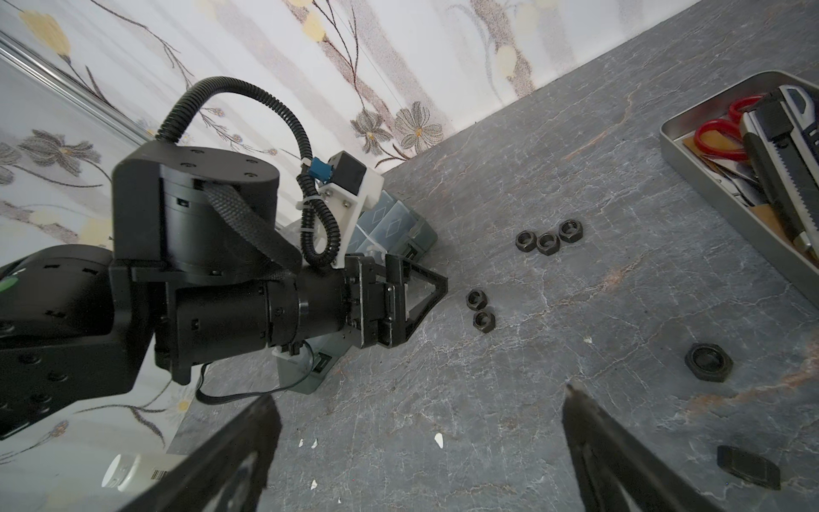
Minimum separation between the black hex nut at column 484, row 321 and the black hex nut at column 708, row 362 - 147 mm
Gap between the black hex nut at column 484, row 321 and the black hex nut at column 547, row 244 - 81 mm
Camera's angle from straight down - 52 degrees
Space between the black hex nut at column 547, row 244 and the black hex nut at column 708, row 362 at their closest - 128 mm
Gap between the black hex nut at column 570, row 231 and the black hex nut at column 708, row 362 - 123 mm
